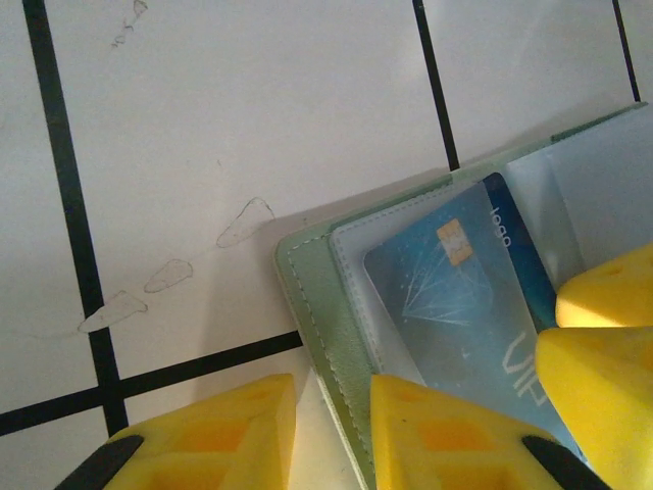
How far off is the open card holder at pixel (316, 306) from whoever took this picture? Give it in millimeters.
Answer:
97 mm
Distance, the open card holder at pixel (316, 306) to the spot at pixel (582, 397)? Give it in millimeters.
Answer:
62 mm
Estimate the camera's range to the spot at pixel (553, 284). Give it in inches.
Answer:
4.7 in
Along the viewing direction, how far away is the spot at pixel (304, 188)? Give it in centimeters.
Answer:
10.1 cm
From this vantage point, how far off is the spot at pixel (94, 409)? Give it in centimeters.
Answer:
7.9 cm
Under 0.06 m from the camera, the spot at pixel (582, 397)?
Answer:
No
